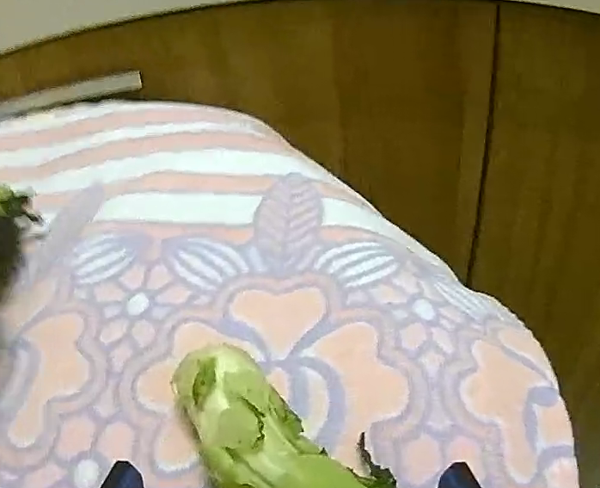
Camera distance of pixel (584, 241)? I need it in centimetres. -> Close to 39.0 cm.
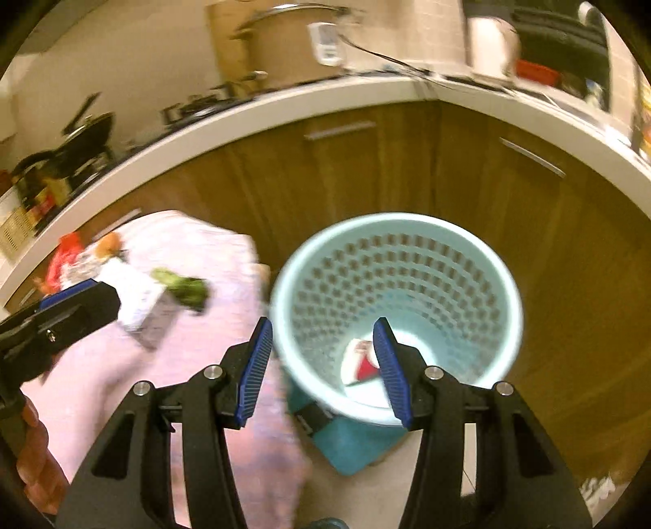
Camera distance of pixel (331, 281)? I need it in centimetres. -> Close to 35.8 cm.
